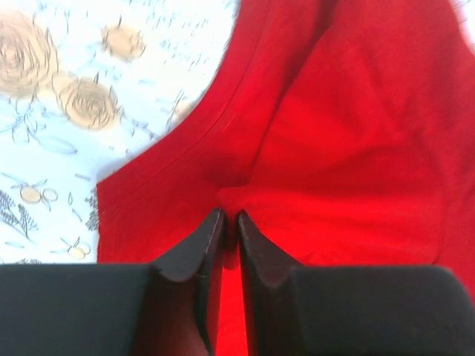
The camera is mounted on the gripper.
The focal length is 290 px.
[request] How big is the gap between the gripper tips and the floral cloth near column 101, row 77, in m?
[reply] 0.100 meters
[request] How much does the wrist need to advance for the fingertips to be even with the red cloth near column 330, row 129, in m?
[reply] 0.055 meters
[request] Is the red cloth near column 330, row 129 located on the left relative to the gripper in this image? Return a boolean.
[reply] false
